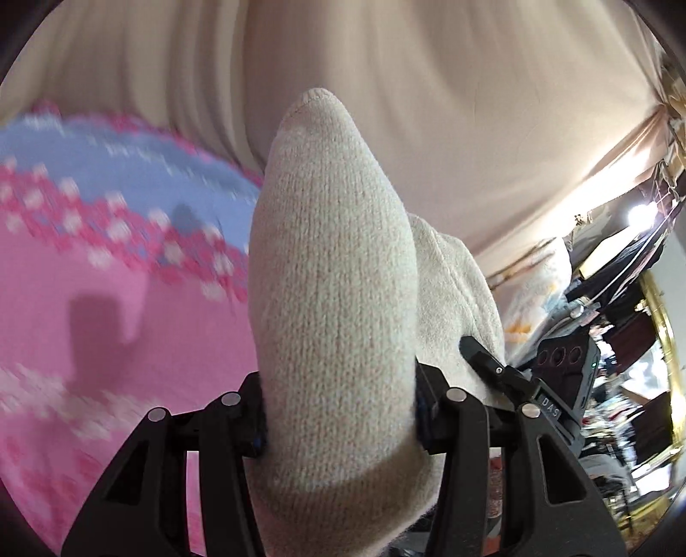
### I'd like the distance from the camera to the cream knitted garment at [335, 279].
9.3 centimeters

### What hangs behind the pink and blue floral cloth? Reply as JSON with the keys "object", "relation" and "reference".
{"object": "beige curtain", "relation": "behind", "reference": "pink and blue floral cloth"}

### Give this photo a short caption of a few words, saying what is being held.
Gripper holding a cream knitted garment

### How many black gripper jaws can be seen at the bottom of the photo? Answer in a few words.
Two jaws

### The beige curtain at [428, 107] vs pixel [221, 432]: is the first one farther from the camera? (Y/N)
Y

